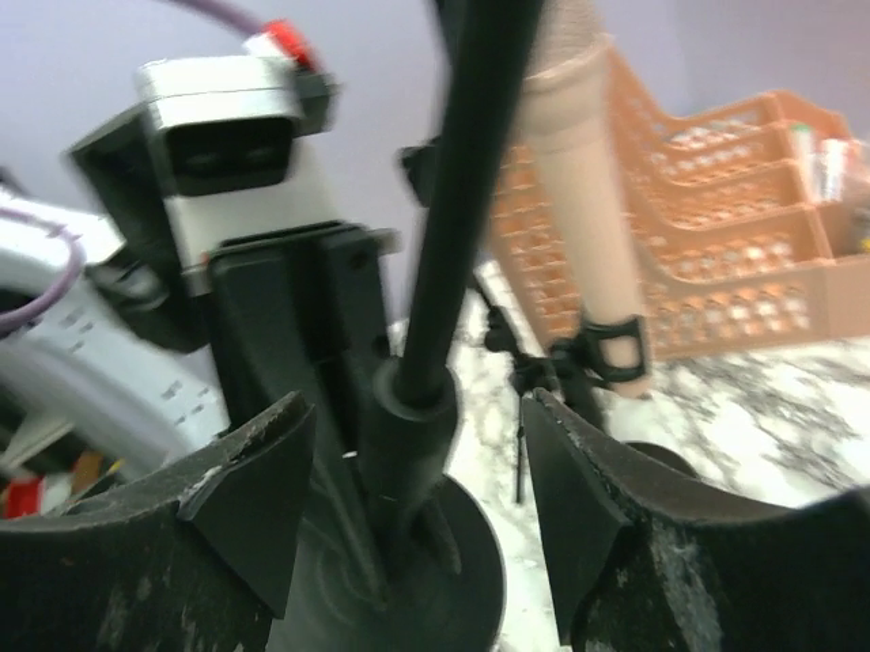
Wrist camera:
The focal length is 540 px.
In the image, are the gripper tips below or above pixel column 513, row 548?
above
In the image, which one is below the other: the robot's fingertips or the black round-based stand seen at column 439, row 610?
the black round-based stand seen at column 439, row 610
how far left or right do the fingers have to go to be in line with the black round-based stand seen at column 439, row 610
right: 6 millimetres
